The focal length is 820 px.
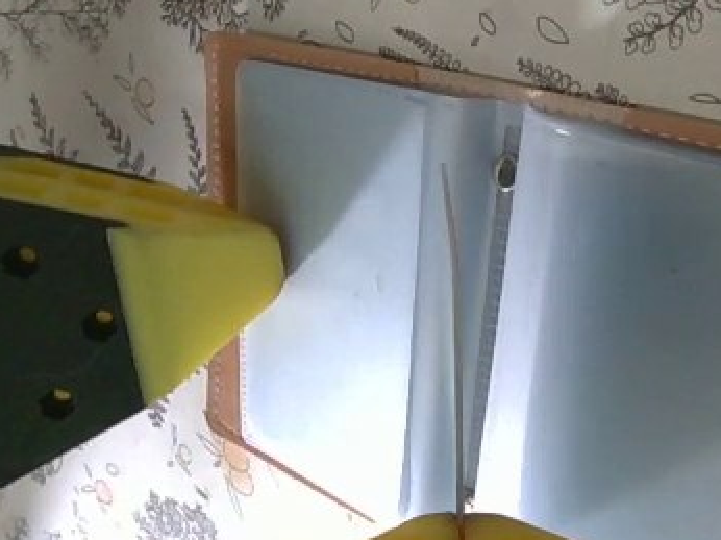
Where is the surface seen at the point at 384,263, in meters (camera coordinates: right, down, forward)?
(0.005, -0.001, 0.161)

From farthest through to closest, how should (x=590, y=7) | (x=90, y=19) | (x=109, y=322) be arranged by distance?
(x=90, y=19)
(x=109, y=322)
(x=590, y=7)

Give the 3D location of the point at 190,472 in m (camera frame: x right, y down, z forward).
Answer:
(-0.049, 0.059, 0.248)

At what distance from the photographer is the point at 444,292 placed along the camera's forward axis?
0.15 m

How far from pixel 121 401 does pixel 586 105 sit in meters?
0.10

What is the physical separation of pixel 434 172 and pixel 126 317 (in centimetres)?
6.3

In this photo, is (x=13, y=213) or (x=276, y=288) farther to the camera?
(x=276, y=288)

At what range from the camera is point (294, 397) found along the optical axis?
0.19 metres

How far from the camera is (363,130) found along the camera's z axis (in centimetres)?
15.9

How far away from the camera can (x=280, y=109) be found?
0.573ft

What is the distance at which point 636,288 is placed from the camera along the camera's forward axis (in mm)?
132

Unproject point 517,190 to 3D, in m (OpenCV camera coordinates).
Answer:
(0.028, -0.014, 0.145)

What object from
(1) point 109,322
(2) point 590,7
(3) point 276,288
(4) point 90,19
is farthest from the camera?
(4) point 90,19

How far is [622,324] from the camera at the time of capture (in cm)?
13.4

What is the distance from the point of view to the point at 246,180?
0.611 feet

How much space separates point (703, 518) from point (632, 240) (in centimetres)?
4.8

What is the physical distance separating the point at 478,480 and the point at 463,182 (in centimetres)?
6.1

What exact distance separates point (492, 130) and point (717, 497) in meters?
0.07

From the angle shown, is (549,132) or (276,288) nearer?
(549,132)

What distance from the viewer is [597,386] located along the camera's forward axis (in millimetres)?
139

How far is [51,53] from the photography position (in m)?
0.24

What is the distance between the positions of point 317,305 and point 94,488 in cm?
15.6
